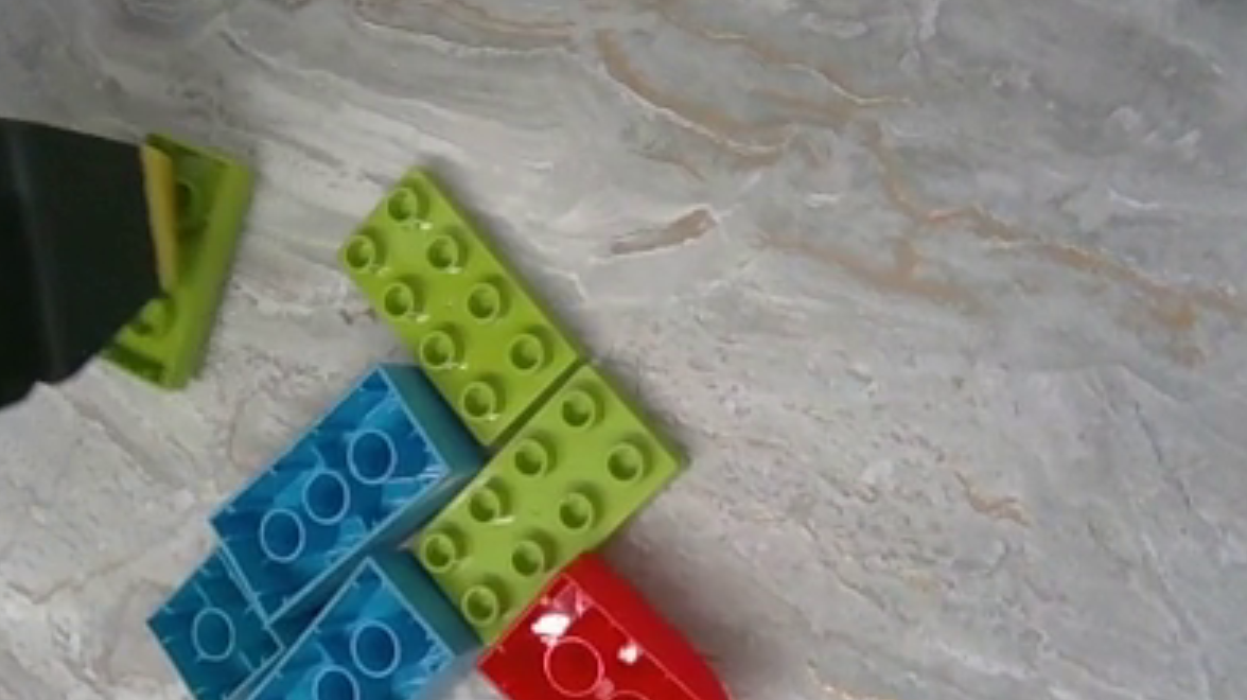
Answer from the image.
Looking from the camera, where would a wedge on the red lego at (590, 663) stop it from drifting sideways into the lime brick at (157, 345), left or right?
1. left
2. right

1

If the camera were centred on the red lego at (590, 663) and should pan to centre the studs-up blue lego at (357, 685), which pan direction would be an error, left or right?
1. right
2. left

1

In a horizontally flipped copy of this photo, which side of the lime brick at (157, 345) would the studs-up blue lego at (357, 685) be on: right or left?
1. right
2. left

2

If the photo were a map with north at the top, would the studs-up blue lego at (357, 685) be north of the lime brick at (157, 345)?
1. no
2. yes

1

